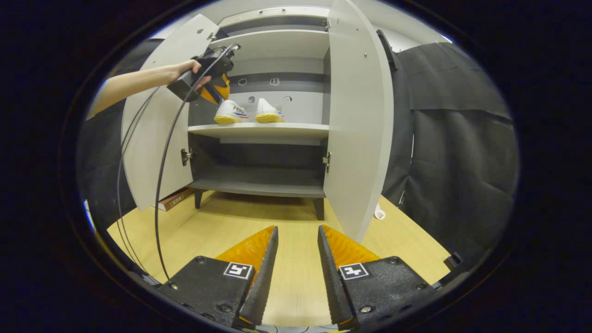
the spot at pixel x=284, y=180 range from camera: 46.1 cm
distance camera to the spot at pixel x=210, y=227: 34.0 cm
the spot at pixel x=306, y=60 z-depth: 47.6 cm
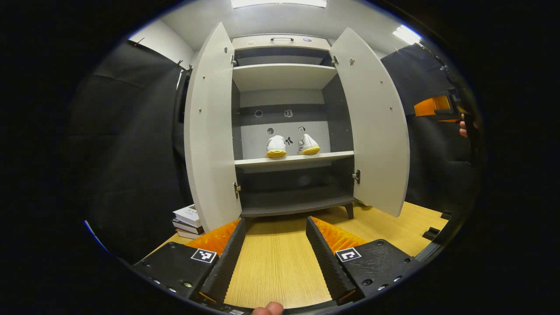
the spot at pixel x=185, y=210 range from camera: 50.1 cm
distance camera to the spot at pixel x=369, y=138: 39.4 cm
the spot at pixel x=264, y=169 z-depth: 74.7 cm
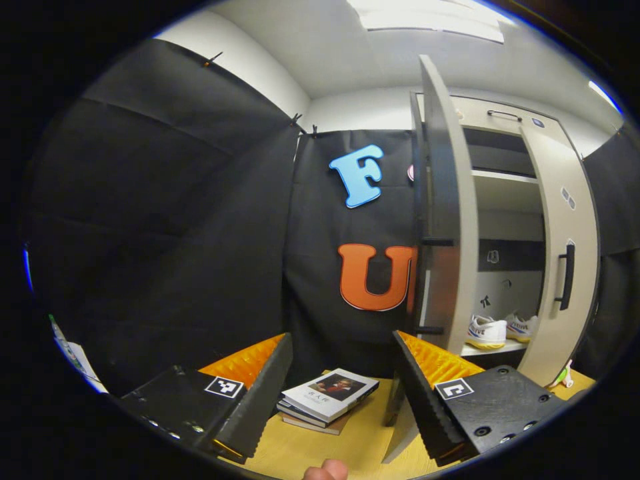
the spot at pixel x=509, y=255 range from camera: 48.7 cm
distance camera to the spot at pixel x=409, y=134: 86.9 cm
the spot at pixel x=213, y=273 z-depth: 63.7 cm
